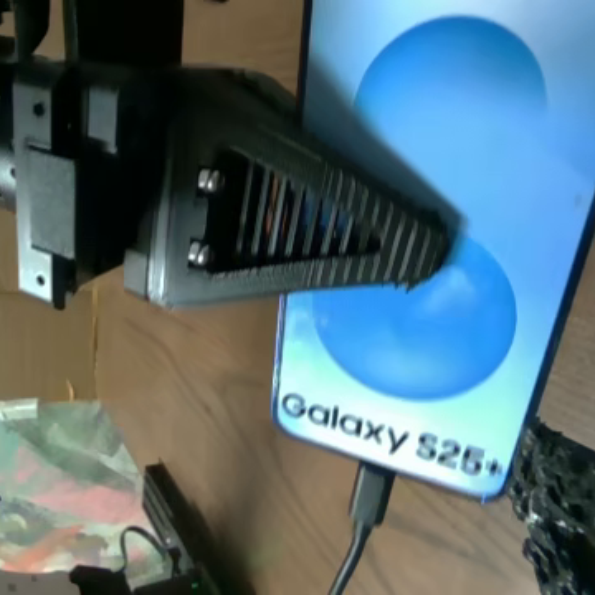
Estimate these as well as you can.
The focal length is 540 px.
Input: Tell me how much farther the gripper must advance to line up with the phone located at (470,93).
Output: Around 6.1 cm.
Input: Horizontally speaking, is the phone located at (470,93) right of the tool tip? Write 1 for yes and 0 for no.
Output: 1
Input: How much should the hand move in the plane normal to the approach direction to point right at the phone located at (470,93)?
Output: Right by 5.7 cm and up by 6.2 cm.
